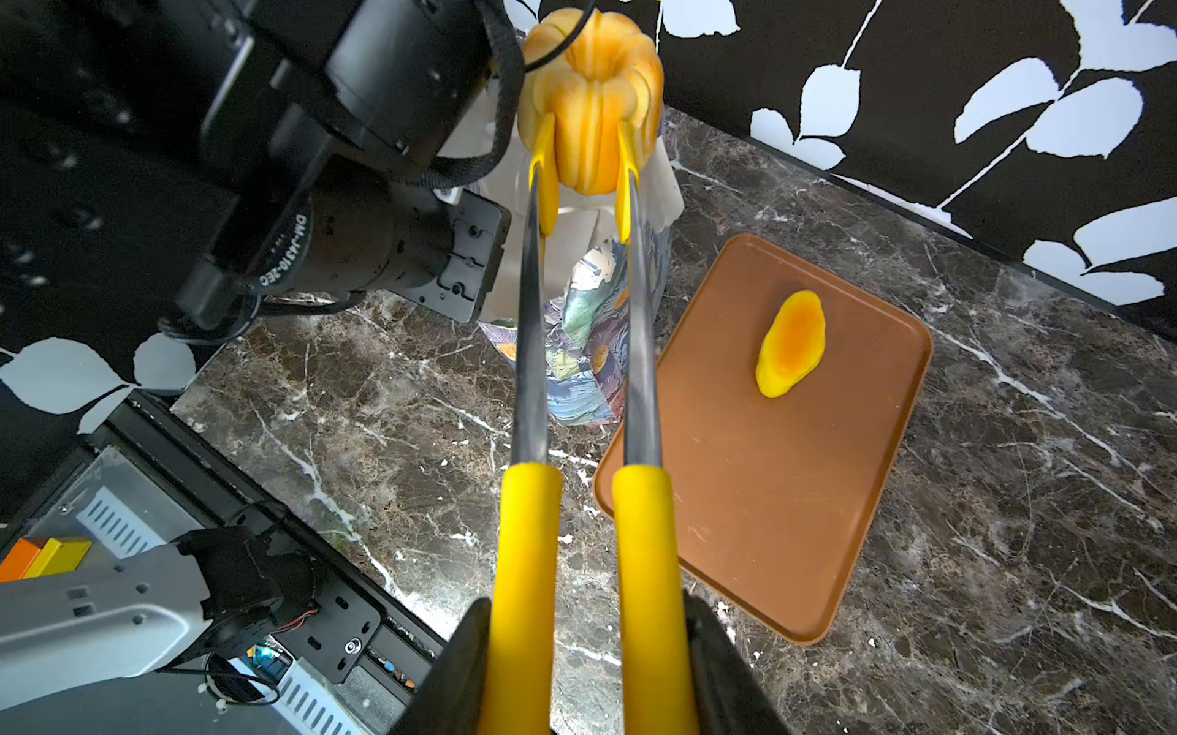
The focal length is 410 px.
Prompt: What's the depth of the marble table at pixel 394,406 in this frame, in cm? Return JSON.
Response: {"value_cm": 48.8}

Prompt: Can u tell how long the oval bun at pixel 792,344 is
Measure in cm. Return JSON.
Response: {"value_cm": 12.1}

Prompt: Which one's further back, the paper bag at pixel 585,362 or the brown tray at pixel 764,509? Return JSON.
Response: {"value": "brown tray"}

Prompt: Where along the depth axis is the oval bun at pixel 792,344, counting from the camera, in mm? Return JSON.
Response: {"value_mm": 454}

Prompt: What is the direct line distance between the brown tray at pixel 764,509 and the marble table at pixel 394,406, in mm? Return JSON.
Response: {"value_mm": 431}

